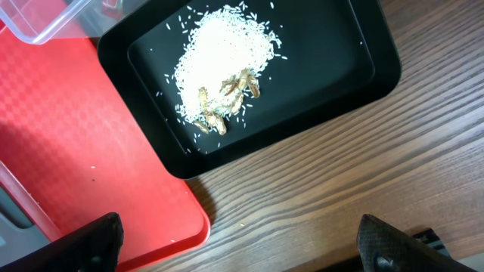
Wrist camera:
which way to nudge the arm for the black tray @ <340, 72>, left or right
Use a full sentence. To center on the black tray @ <340, 72>, the arm must translate right.
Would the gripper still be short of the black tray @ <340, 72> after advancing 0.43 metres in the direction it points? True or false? false
